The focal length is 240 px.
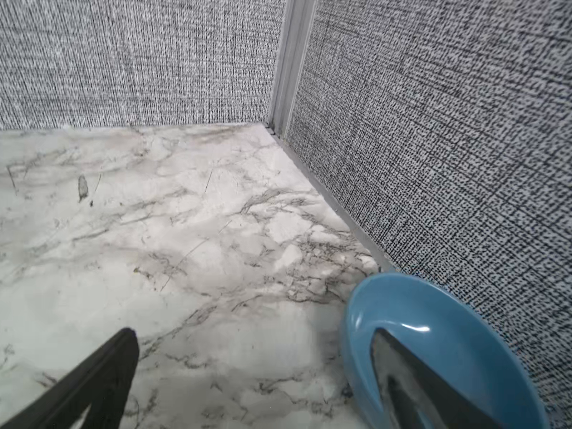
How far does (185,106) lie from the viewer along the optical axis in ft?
1.27

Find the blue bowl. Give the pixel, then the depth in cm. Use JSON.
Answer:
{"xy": [440, 315], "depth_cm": 22.4}

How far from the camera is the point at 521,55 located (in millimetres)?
222

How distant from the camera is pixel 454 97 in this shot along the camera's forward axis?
264 millimetres

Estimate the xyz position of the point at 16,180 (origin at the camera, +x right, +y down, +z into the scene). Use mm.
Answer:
(-313, -36, 238)

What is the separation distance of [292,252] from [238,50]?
321 millimetres

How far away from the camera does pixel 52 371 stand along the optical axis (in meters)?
0.14

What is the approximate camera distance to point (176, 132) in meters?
0.40

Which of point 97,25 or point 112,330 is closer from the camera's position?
point 112,330

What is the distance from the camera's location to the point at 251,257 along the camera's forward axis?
0.24 metres

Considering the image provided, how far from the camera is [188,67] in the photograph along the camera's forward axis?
357 millimetres

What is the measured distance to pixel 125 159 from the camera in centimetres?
31.1

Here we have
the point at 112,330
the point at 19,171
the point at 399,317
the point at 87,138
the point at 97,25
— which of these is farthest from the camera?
the point at 87,138

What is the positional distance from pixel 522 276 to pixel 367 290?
0.487ft

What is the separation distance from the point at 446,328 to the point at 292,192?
0.689ft

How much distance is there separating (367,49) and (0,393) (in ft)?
1.53

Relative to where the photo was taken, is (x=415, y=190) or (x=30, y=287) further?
(x=415, y=190)

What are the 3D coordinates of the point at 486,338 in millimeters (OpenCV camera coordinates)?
(149, 86, 205)
